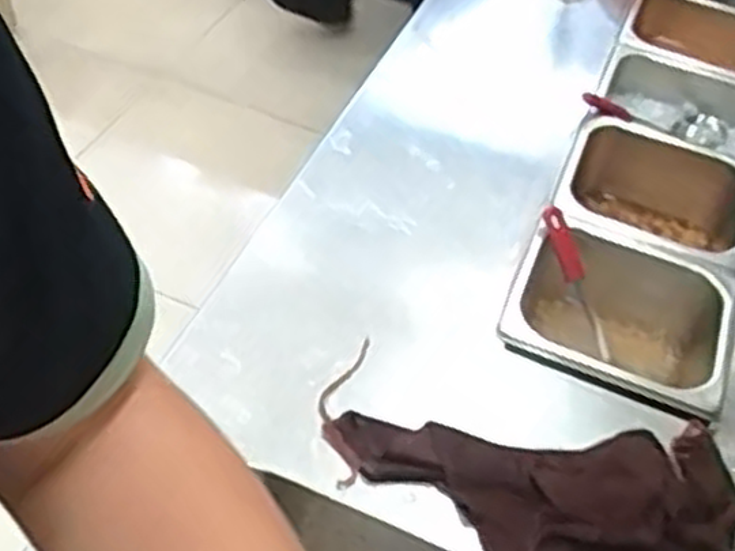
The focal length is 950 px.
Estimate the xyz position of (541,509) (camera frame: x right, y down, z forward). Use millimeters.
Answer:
(108, 146, 598)

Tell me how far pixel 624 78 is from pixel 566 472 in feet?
1.927

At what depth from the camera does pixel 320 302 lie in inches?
32.12

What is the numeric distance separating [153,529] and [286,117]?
187.3cm

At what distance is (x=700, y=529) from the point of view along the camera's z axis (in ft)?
1.981

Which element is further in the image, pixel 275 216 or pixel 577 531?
pixel 275 216

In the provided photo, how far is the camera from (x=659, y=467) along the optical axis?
634 mm

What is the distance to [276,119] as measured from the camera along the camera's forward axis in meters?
2.168

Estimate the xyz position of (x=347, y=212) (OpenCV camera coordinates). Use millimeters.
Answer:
(-17, -53, 802)

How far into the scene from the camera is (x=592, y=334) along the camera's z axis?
2.706 ft

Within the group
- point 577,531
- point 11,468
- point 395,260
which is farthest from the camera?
point 395,260

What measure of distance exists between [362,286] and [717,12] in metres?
0.614

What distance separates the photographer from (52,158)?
0.287m

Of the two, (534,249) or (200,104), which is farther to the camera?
(200,104)

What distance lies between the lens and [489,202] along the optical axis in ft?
2.700

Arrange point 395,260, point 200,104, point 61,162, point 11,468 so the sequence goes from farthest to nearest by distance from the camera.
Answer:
point 200,104, point 395,260, point 11,468, point 61,162

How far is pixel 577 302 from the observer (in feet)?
2.718

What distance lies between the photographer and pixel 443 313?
0.777m

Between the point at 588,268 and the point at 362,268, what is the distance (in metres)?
0.198

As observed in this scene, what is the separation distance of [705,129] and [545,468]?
21.95 inches

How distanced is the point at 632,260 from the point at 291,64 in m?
1.568

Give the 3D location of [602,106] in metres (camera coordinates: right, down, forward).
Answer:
(0.229, -0.165, 0.931)

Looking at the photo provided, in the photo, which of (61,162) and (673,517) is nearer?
(61,162)
